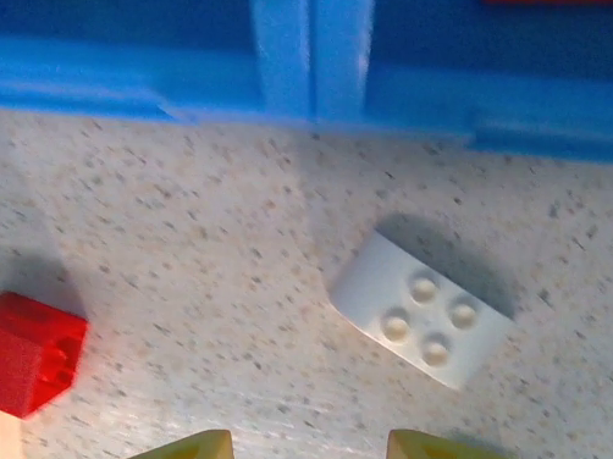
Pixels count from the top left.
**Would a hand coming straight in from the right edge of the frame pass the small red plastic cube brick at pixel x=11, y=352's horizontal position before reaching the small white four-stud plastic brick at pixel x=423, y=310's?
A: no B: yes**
A

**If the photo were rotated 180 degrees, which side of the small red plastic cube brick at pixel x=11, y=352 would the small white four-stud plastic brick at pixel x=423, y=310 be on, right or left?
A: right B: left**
B

